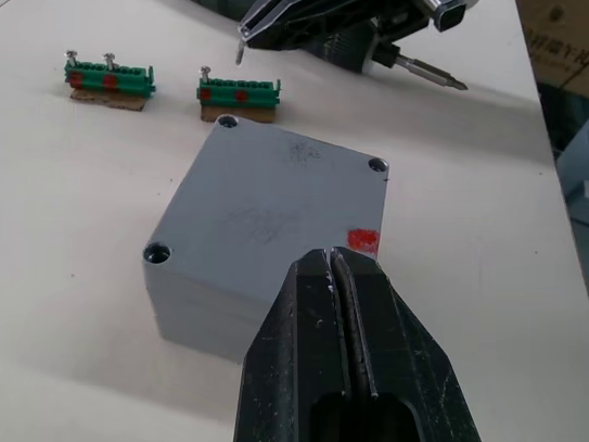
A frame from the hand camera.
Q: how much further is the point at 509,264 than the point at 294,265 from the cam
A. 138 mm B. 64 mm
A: A.
